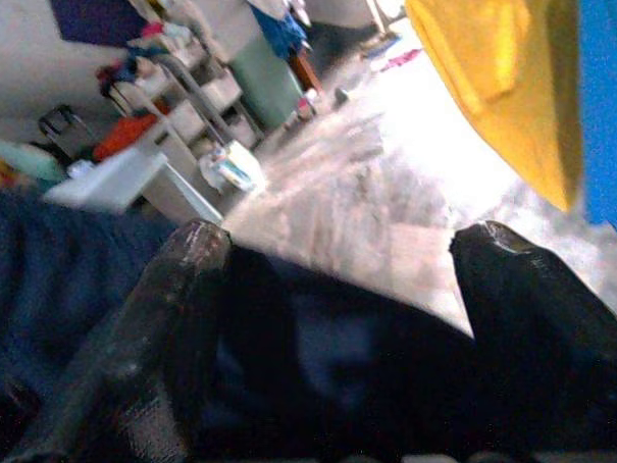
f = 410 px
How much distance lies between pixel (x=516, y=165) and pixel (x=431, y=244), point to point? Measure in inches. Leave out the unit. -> 18
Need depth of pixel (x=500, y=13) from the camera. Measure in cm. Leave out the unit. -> 64
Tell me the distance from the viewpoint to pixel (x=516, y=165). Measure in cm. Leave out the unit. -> 78
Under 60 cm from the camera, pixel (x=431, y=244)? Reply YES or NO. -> NO.
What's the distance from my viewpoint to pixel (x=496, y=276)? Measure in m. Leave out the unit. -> 0.08
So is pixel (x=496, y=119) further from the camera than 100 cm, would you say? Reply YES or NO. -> NO.
